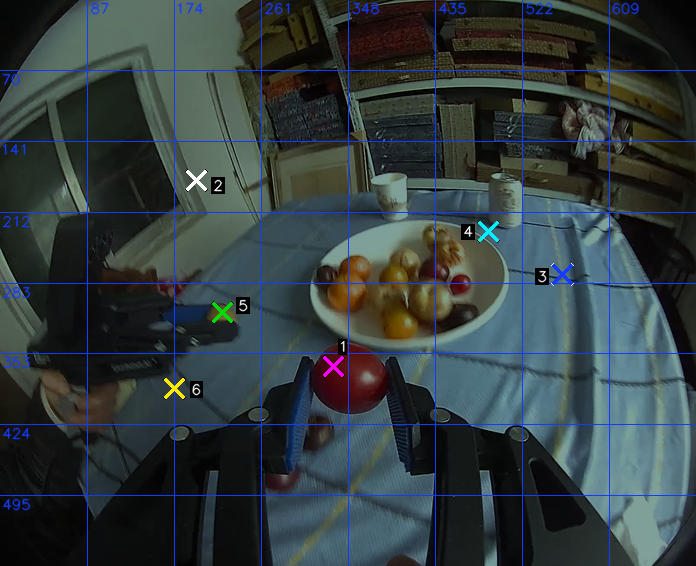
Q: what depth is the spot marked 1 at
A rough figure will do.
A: 0.11 m
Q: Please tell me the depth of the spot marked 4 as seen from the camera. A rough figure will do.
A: 0.42 m
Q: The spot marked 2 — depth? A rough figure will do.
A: 1.24 m
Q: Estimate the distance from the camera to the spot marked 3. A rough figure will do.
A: 0.30 m
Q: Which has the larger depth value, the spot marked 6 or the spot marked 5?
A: the spot marked 6
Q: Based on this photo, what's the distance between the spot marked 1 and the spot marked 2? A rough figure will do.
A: 1.52 m
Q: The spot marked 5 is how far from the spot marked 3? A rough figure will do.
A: 0.43 m
